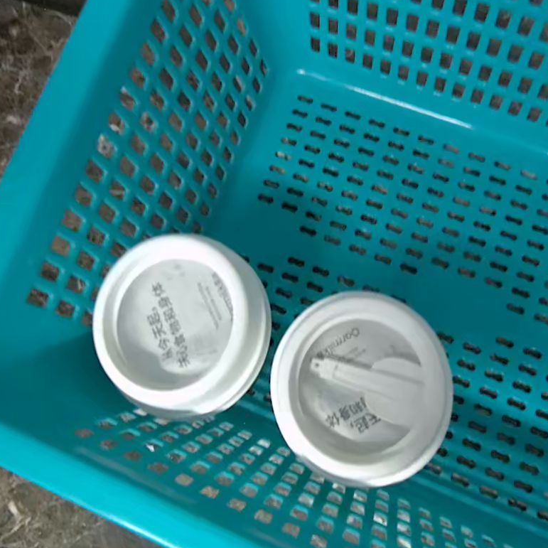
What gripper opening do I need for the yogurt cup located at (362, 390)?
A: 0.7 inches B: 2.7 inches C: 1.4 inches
B
